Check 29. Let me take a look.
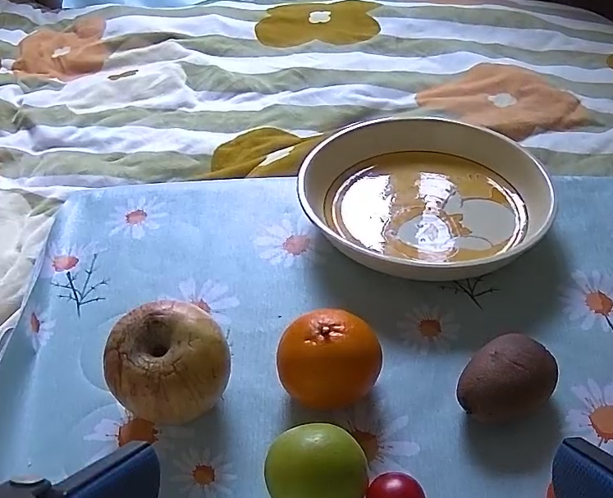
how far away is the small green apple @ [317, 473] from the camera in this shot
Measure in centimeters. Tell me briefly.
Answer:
The depth is 27.8 centimeters.
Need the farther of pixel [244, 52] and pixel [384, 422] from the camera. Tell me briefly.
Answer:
Farther: pixel [244, 52]
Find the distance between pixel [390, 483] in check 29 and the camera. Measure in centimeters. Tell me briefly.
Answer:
Pixel [390, 483] in check 29 sits about 28.8 centimeters away.
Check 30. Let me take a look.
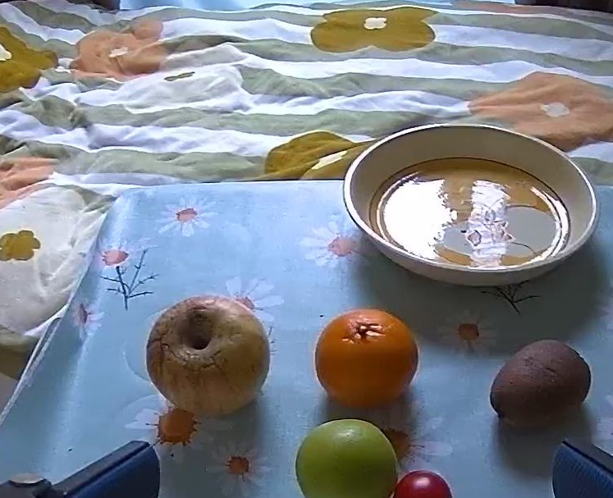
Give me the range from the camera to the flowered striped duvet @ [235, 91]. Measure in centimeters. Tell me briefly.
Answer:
It's roughly 111.5 centimeters from the lens.
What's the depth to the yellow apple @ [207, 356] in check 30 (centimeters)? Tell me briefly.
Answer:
33.2 centimeters or so.
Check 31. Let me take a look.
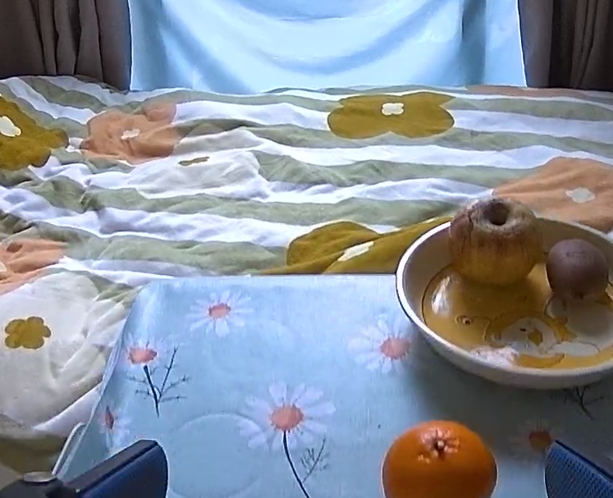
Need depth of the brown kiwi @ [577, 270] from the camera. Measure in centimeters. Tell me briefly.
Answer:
Roughly 42.1 centimeters.
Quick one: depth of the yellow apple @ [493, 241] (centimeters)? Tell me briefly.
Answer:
42.9 centimeters from the camera.
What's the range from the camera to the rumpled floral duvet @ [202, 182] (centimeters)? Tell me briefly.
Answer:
The rumpled floral duvet @ [202, 182] sits about 111.1 centimeters away.
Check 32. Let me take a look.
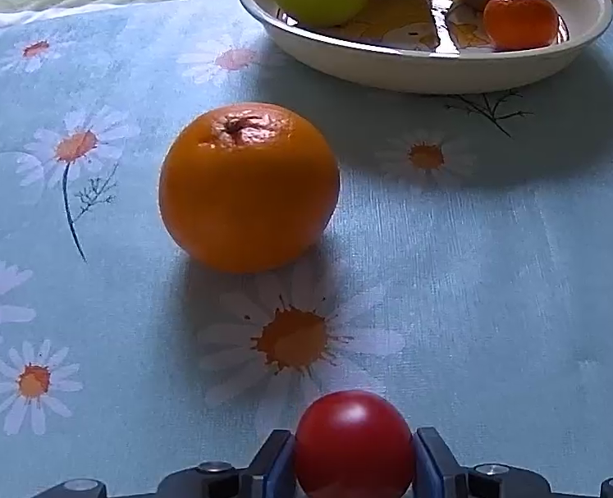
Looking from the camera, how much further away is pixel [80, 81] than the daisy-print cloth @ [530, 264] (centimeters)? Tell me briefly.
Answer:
Roughly 11.1 centimeters farther from the camera.
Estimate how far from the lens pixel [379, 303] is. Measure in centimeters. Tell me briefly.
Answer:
The depth is 19.9 centimeters.
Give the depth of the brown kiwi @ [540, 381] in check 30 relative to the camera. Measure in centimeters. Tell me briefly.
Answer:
It's roughly 31.7 centimeters from the lens.
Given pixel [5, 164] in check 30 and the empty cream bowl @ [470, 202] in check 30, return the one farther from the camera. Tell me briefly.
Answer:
I think pixel [5, 164] in check 30.
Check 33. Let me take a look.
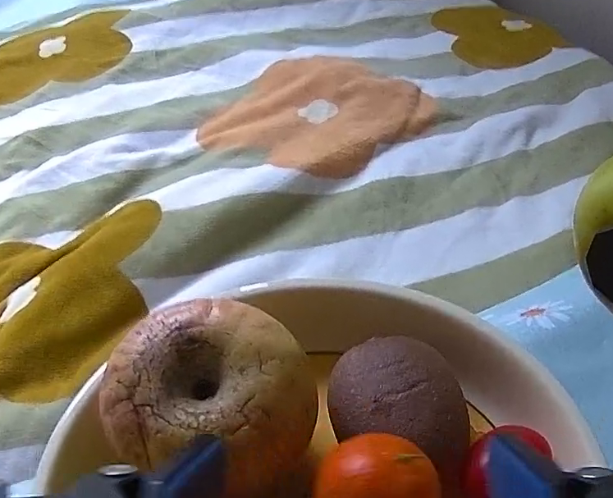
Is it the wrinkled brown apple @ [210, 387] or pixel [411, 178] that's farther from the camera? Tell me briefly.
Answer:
My answer is pixel [411, 178].
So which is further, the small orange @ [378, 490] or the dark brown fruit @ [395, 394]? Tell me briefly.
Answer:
Farther: the dark brown fruit
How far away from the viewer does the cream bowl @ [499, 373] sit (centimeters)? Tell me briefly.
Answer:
I'd say 22.4 centimeters.
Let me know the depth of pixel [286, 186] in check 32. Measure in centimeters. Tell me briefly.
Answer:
Roughly 18.5 centimeters from the viewpoint.
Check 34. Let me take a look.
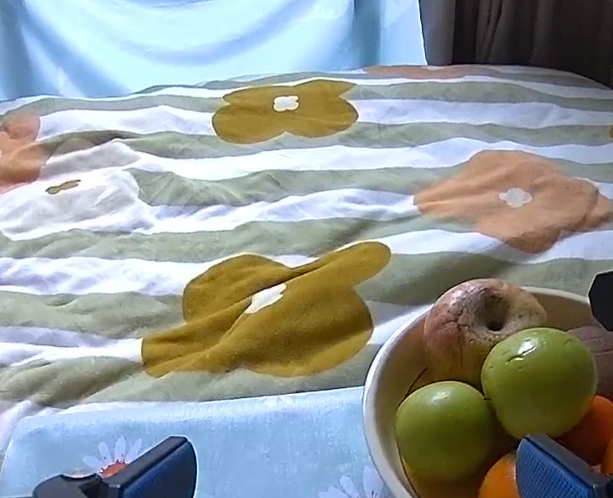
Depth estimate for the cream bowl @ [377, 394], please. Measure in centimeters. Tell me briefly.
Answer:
Roughly 31.6 centimeters.
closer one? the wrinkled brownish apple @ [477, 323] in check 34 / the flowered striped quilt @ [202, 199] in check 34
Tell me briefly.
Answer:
The wrinkled brownish apple is nearer.
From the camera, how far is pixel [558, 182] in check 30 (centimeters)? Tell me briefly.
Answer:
Somewhere near 48.4 centimeters.
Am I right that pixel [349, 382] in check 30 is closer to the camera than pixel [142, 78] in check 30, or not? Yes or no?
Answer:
yes
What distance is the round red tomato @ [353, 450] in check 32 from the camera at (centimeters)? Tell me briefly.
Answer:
The round red tomato @ [353, 450] in check 32 sits about 13.3 centimeters away.
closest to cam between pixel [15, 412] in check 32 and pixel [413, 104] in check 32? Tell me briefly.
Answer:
Pixel [15, 412] in check 32 is closer.
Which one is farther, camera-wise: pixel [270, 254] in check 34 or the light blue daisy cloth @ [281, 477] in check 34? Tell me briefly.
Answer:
Pixel [270, 254] in check 34 is deeper.
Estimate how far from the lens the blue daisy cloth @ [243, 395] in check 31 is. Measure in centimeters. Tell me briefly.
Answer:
Maybe 40.3 centimeters.
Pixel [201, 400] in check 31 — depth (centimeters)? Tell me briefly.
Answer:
It's roughly 40.3 centimeters from the lens.
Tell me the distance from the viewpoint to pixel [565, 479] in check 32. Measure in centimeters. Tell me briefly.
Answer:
Depth: 15.2 centimeters.
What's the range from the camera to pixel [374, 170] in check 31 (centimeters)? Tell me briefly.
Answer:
It's roughly 108.2 centimeters from the lens.
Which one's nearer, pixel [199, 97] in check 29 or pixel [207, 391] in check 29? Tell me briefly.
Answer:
Pixel [207, 391] in check 29 is closer.
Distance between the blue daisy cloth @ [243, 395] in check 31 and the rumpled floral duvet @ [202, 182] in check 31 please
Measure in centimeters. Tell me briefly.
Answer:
It's about 75.6 centimeters.
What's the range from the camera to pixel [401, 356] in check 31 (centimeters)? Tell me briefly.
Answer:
About 42.0 centimeters.
